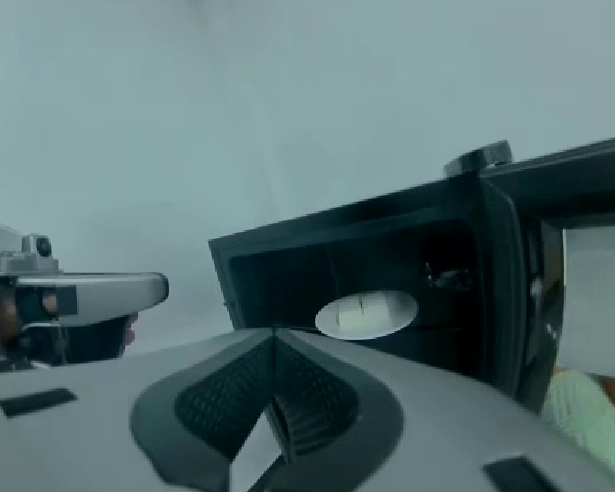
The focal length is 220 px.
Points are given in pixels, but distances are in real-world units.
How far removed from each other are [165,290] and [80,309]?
6.3 cm

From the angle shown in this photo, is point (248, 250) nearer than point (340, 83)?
Yes

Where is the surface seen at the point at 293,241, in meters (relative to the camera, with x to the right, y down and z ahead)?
(-0.016, -0.005, 0.251)

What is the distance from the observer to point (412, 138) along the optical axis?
56.4cm

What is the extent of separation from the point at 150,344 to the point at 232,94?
39.20 inches

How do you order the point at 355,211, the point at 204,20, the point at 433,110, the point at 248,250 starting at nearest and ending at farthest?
1. the point at 355,211
2. the point at 248,250
3. the point at 433,110
4. the point at 204,20

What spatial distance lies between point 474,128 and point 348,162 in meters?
0.37

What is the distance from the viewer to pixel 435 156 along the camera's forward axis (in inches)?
21.57

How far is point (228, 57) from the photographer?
2.555 feet

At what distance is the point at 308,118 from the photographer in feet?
2.28

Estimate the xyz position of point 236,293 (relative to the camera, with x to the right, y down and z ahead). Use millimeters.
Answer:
(-110, 76, 341)

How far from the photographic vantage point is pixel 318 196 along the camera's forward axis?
752 mm

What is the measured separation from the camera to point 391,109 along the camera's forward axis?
0.57 metres

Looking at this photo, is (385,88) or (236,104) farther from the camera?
(236,104)

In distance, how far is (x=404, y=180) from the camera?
0.60 meters

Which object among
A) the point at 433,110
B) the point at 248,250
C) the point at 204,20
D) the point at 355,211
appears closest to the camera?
the point at 355,211

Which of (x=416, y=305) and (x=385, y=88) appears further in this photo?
(x=385, y=88)

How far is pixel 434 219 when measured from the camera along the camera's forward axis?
0.570 feet

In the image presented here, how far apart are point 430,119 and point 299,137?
1.386ft

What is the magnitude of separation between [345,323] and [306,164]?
58.3 cm

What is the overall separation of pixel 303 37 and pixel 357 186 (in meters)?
0.58

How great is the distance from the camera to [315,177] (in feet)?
2.43

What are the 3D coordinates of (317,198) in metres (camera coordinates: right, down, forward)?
(0.034, -0.162, 0.755)
